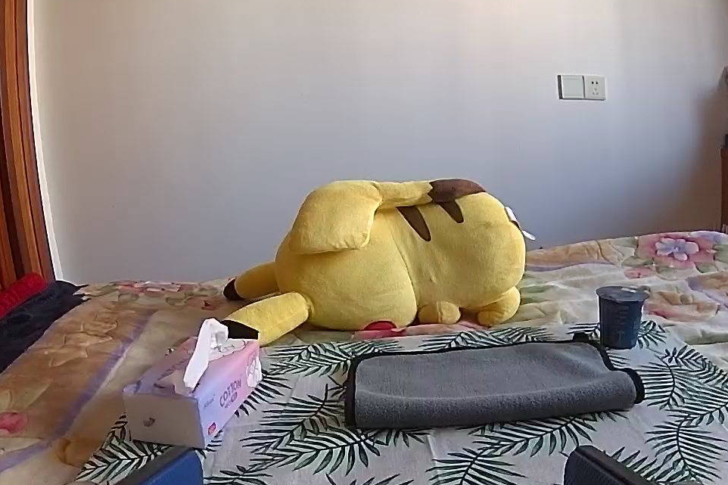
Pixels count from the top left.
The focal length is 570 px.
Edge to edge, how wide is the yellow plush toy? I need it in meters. I'd say 0.208 m.
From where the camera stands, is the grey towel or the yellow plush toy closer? The grey towel, by the look of it.
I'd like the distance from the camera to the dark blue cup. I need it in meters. Its depth is about 0.634 m.
